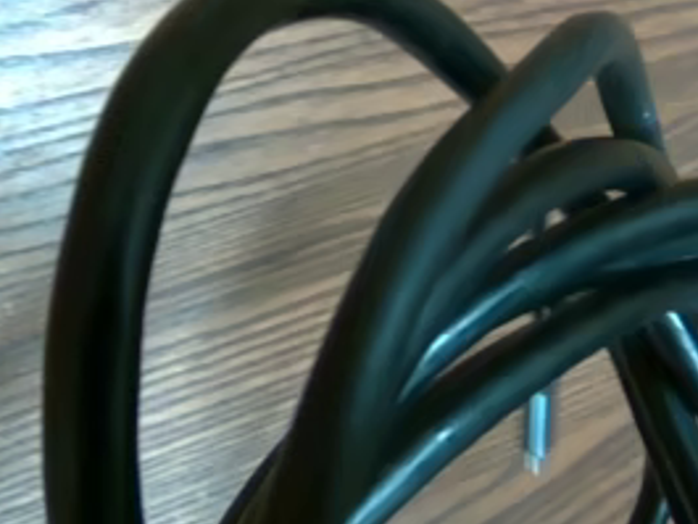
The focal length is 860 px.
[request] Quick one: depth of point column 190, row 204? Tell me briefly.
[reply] Close to 23.1cm.
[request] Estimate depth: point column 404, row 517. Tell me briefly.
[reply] Somewhere near 26.9cm.
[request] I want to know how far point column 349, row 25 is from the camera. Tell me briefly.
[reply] 25.2cm.
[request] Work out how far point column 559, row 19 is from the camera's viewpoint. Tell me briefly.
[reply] 28.8cm or so.
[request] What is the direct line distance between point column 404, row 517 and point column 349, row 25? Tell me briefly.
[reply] 14.9cm or so.
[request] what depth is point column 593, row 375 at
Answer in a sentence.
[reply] I'd estimate 30.4cm.
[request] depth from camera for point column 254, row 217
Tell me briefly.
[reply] Somewhere near 24.0cm.
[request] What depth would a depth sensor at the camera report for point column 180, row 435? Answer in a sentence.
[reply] It's about 23.3cm away.
